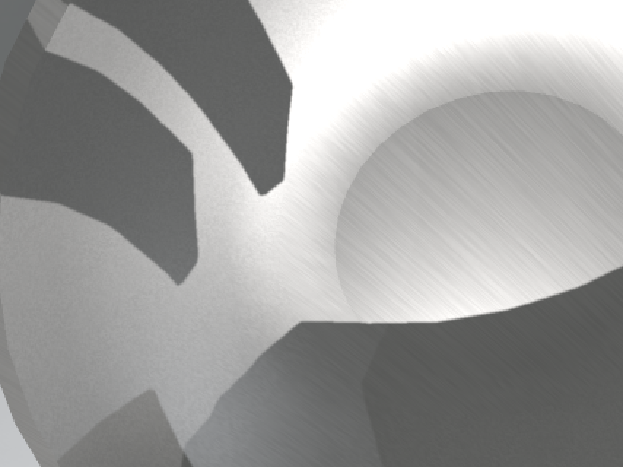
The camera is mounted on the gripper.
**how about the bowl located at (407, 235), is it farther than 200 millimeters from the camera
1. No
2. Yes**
1.

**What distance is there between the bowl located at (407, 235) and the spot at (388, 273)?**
1.0 centimeters

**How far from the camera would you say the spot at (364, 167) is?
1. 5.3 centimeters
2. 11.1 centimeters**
2.

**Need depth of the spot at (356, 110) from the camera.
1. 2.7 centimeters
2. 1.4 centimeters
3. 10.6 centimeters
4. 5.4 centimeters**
3.

